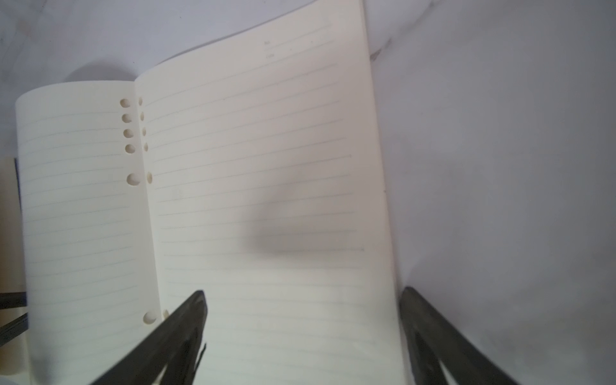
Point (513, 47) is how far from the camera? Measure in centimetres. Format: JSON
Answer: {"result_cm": 7.9}
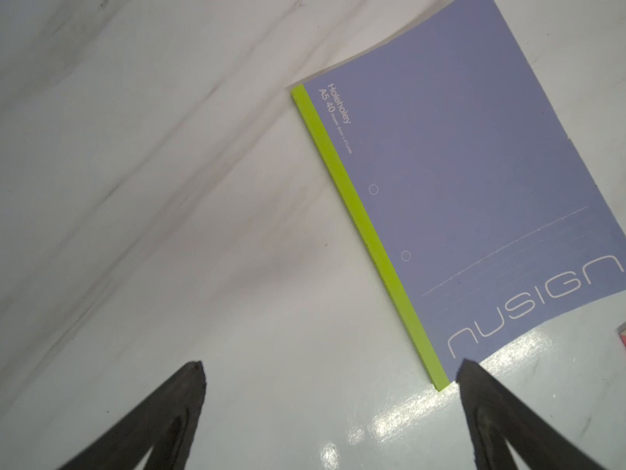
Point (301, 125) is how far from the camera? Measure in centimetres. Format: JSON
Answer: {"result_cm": 17.8}
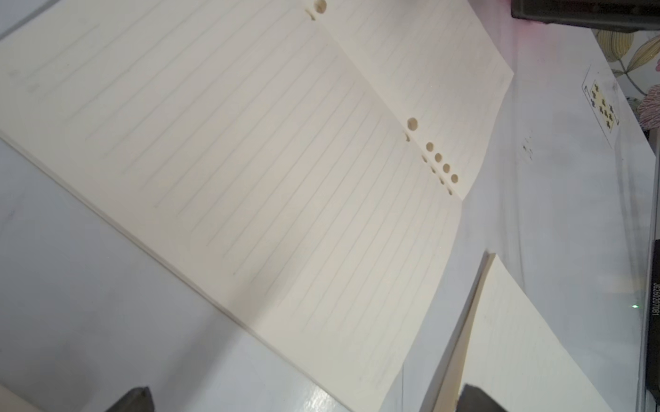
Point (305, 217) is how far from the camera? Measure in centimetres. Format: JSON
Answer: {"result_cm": 15.6}
